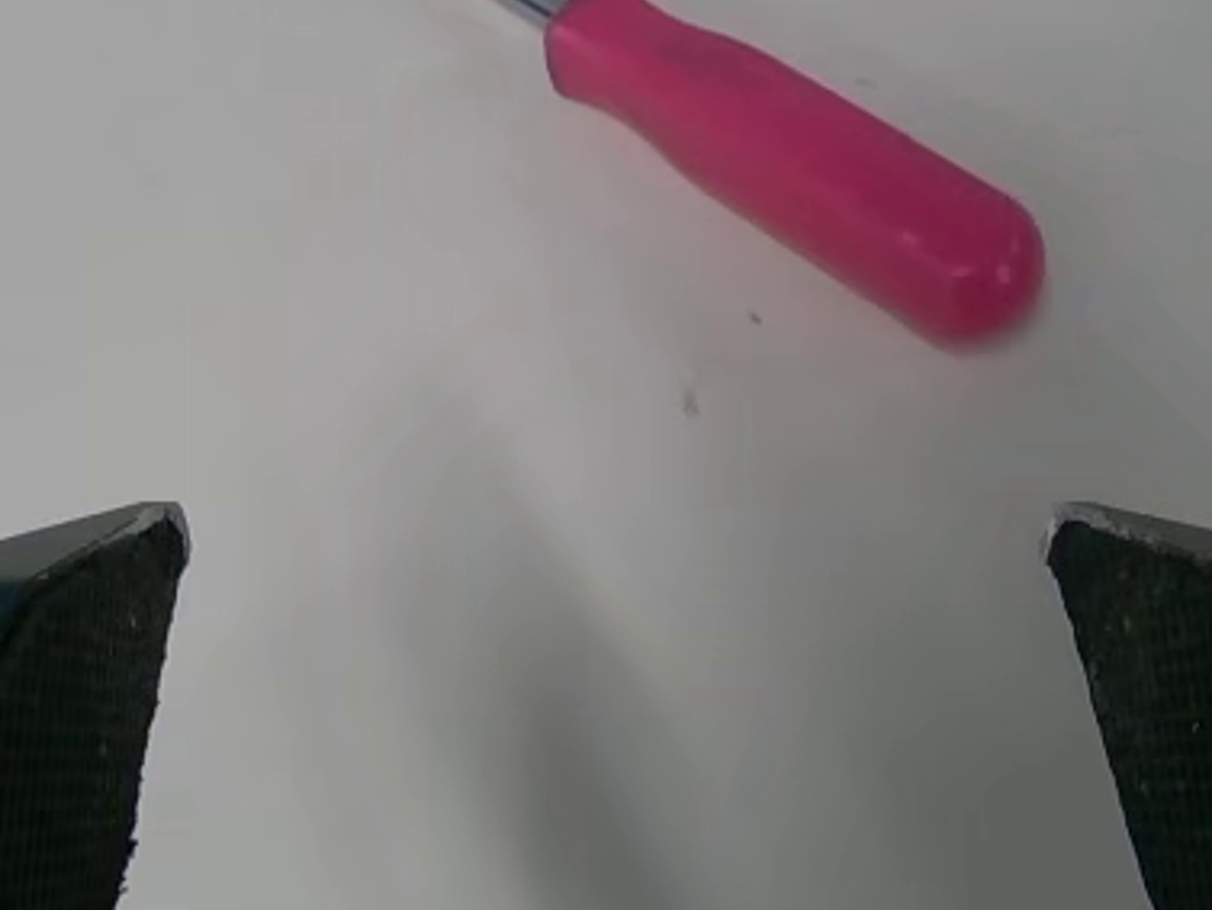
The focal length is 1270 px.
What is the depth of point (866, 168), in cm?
17.9
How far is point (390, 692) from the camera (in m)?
0.171
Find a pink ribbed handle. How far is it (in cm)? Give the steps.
Pixel: (824, 175)
Opposite edges: (568, 6), (1031, 307)
Apparent span = sqrt((1031 - 568)**2 + (307 - 6)**2) = 552 px
True span ~ 8.3 cm
Depth = focal length * true span / apparent span = 1270 * 8.3 / 552 = 19.1 cm
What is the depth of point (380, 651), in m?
0.173
